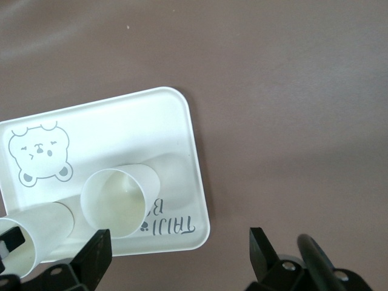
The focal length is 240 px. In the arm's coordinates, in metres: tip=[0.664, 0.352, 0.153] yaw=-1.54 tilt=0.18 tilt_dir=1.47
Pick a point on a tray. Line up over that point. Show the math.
Tray: at (176, 243)
Where the gripper would land: (207, 179)
Offset right in the picture ≈ -0.044 m
Offset up in the picture ≈ -0.092 m
Picture right, in the arm's axes = (cos(yaw), sin(yaw)) = (cos(-1.54), sin(-1.54)) = (0.031, -1.000)
Picture up, in the arm's axes = (-sin(yaw), cos(yaw)) = (1.000, 0.031)
Move = offset right × picture right + offset up × picture up = -0.044 × (0.031, -1.000) + (-0.092) × (1.000, 0.031) = (-0.093, 0.041) m
Target = tip + move = (0.664, 0.352) + (-0.093, 0.041) = (0.571, 0.393) m
Length of the move = √((-0.093)² + 0.041²) = 0.102 m
Lined up already (within 0.02 m)? 0.102 ≥ 0.02, so no
